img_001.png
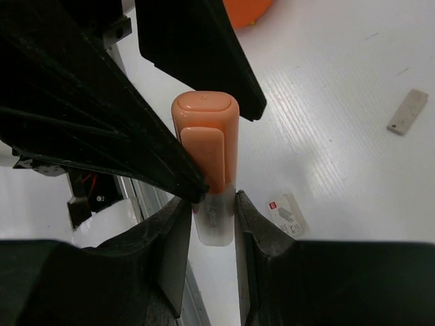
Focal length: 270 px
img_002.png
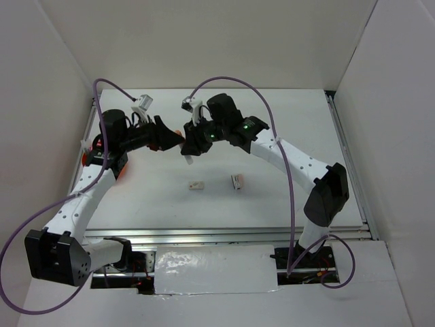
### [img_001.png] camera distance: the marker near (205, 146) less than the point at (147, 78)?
Yes

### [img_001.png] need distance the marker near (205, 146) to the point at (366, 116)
32.1 centimeters

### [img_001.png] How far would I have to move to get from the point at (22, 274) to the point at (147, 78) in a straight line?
50.0 centimeters

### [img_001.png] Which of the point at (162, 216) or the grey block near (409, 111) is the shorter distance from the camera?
The point at (162, 216)

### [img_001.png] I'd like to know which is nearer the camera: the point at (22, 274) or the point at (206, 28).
The point at (22, 274)

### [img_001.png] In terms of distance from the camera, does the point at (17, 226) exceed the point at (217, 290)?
Yes

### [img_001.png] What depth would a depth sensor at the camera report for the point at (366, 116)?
34.6 centimeters

